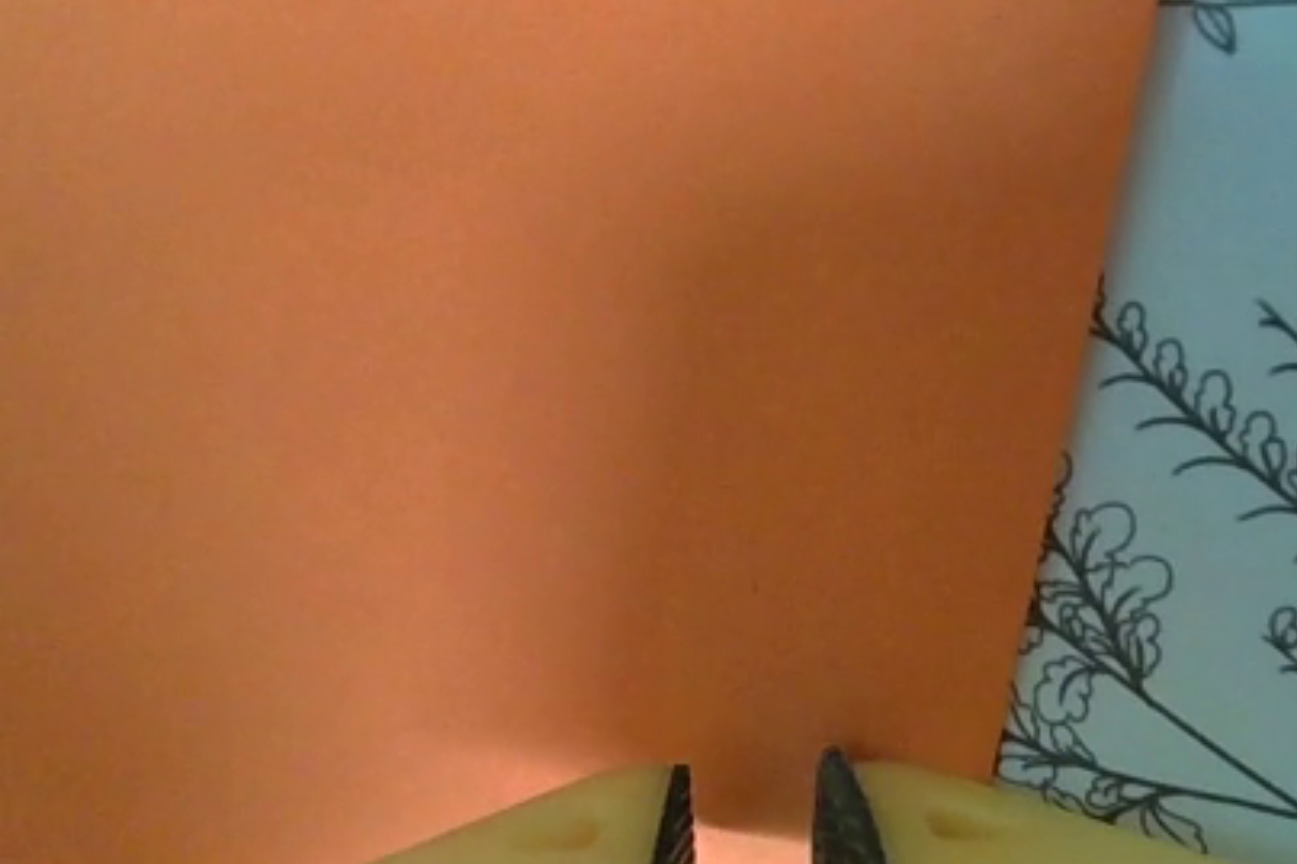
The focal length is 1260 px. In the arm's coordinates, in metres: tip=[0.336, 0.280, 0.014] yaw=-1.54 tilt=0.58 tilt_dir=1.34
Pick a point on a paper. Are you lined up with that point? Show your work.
Paper: pixel (489, 149)
Going straight down, the gripper lands at: (770, 817)
Error right in the image ≈ -0.020 m
Error up in the image ≈ 0.049 m
Image right, in the arm's axes = (cos(yaw), sin(yaw)) = (cos(-1.54), sin(-1.54)) = (0.031, -1.000)
Image up, in the arm's axes = (-sin(yaw), cos(yaw)) = (1.000, 0.031)
Move = error right × image right + error up × image up = -0.020 × (0.031, -1.000) + 0.049 × (1.000, 0.031) = (0.048, 0.022) m
Target = tip + move = (0.336, 0.280) + (0.048, 0.022) = (0.384, 0.302) m
Length of the move = √(0.048² + 0.022²) = 0.053 m
Lined up (within 0.02 m)? 0.053 ≥ 0.02, so no
